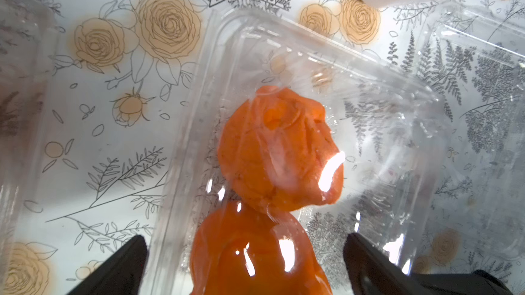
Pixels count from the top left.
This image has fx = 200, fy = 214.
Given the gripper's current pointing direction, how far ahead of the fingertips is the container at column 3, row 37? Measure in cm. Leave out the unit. 5.6
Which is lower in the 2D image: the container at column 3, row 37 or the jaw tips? the jaw tips
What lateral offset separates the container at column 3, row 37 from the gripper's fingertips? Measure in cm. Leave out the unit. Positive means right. -12.9
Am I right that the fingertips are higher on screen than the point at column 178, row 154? no
